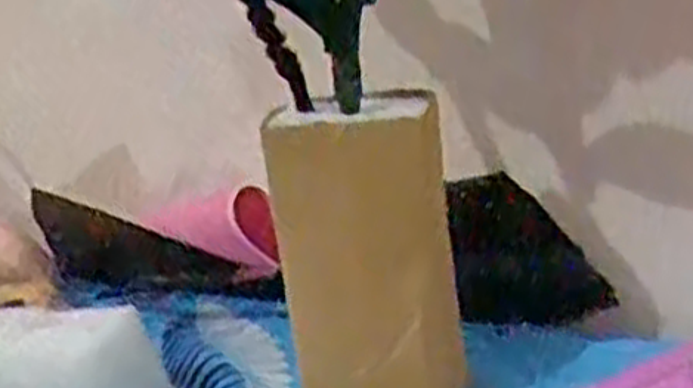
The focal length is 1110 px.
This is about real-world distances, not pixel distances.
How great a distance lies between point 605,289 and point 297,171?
194mm

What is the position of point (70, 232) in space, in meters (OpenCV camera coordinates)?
(-0.154, 0.022, 0.631)

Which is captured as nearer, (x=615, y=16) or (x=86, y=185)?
(x=615, y=16)

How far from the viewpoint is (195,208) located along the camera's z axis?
2.278ft

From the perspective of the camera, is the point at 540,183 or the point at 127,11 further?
the point at 127,11

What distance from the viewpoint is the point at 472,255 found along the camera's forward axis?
0.527 meters

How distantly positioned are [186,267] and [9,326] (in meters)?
0.137

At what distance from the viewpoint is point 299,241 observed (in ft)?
1.412

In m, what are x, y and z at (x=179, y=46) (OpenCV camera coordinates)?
(-0.093, -0.083, 0.635)

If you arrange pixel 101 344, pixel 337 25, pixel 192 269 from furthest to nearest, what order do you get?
pixel 192 269, pixel 101 344, pixel 337 25

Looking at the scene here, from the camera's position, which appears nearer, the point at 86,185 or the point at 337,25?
the point at 337,25

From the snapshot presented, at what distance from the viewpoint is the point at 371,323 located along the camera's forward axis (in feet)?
1.430

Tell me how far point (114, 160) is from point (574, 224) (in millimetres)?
314

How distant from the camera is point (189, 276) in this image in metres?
0.616

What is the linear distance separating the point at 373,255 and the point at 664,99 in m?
0.154

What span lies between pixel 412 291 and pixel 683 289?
173 millimetres

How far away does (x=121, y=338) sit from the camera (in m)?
0.482

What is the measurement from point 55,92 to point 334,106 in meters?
0.343

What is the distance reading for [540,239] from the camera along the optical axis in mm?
535

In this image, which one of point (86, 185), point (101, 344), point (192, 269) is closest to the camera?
point (101, 344)

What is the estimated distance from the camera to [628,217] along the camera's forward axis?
1.693 ft

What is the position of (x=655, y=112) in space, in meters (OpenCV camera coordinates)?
(0.138, -0.037, 0.493)

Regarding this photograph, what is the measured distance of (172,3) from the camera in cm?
62.1
